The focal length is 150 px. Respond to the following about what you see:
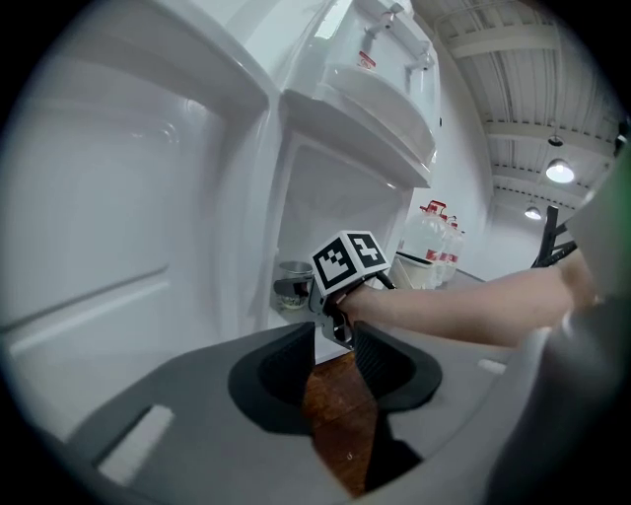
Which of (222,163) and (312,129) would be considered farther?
(312,129)

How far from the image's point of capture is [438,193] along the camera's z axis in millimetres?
1111

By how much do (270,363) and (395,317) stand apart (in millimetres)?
147

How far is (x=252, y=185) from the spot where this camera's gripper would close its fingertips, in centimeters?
13.1

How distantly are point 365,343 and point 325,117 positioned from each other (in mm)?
212

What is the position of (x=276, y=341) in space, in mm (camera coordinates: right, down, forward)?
(-24, 51, 75)

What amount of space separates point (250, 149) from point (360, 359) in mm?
184

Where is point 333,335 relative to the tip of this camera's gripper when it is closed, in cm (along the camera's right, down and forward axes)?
(1.4, 6.9, 9.0)

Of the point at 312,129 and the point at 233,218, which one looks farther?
the point at 312,129

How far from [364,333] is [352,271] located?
0.09 m

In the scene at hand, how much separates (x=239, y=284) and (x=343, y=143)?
0.704 ft

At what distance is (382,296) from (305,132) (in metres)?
0.22

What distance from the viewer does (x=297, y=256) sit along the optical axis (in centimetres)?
39.0

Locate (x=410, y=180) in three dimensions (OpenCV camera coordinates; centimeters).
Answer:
(17.8, -14.1, 24.4)

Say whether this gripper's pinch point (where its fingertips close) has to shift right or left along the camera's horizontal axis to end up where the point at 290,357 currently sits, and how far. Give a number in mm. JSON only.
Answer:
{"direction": "left", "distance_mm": 24}

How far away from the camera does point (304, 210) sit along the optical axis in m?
0.36

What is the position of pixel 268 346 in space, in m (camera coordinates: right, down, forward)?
(-0.027, 0.050, 0.069)

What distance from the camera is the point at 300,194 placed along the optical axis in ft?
1.11

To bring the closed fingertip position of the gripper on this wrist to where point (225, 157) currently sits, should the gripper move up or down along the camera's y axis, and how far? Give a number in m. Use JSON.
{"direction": "up", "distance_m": 0.132}

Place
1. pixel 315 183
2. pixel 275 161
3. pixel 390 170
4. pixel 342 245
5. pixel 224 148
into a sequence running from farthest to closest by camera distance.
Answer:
pixel 315 183 > pixel 390 170 > pixel 342 245 > pixel 275 161 > pixel 224 148

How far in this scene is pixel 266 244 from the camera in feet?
0.57

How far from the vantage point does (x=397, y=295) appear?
6.57 inches

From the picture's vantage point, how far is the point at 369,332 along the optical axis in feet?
0.27

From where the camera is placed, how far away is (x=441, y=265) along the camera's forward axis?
0.91 meters

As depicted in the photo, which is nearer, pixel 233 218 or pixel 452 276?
pixel 233 218

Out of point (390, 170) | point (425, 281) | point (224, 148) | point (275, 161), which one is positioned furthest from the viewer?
point (425, 281)

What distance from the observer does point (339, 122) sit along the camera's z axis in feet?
0.44
